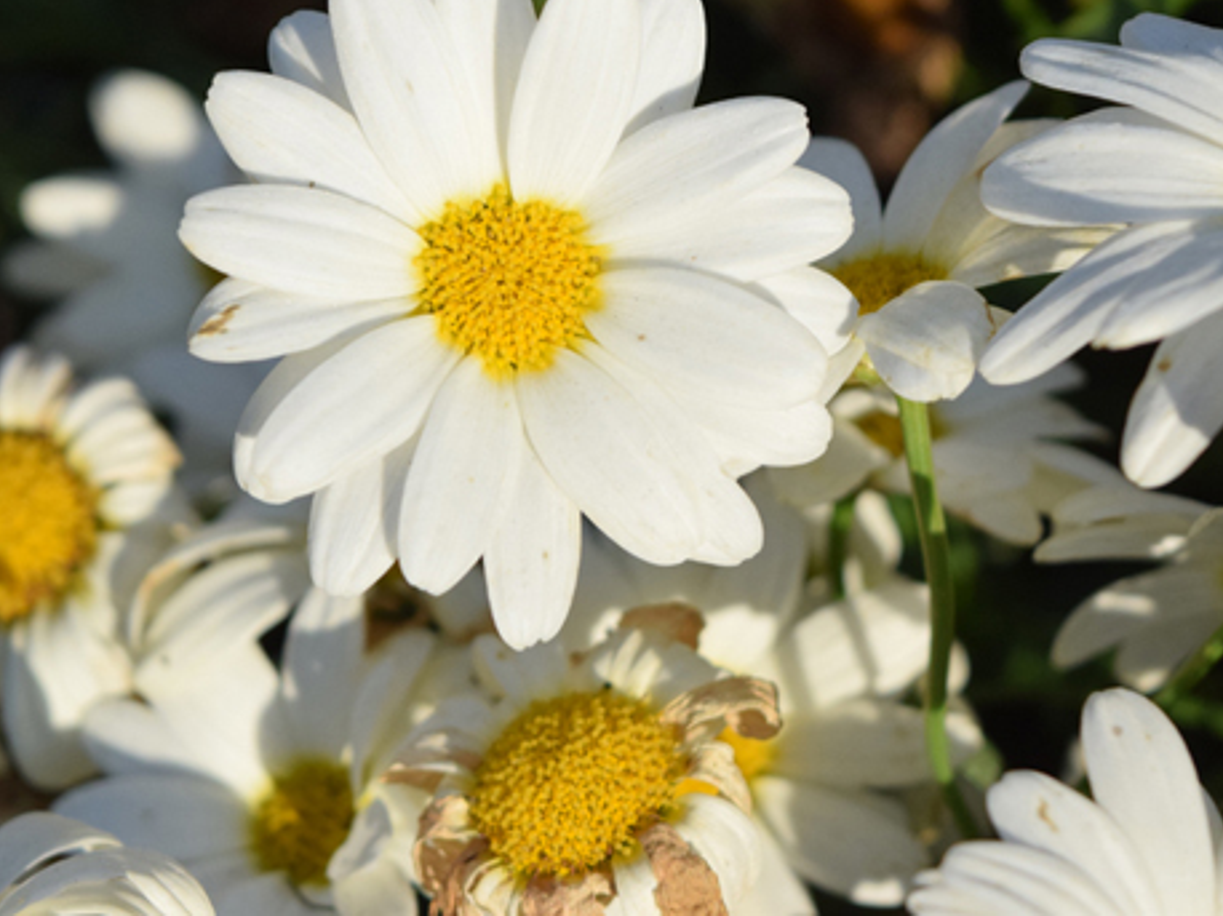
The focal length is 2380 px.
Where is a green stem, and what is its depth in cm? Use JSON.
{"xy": [935, 607], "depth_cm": 16.6}
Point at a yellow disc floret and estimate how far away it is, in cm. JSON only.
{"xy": [575, 783], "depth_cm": 16.7}
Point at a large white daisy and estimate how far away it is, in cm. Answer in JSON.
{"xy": [514, 276], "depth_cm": 17.1}
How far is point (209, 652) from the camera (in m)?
0.187
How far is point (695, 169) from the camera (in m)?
0.165
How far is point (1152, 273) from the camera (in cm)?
15.2
